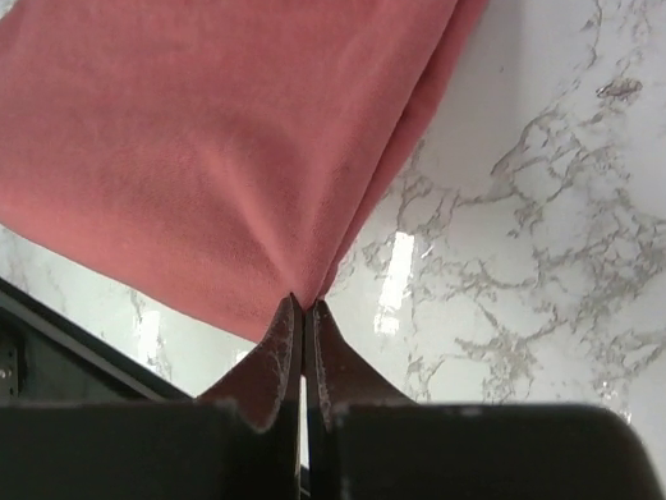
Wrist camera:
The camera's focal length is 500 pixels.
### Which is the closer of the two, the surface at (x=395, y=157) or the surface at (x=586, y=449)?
The surface at (x=586, y=449).

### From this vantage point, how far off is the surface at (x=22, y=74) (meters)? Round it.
0.25 m.

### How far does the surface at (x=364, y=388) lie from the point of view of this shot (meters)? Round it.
0.08 m.

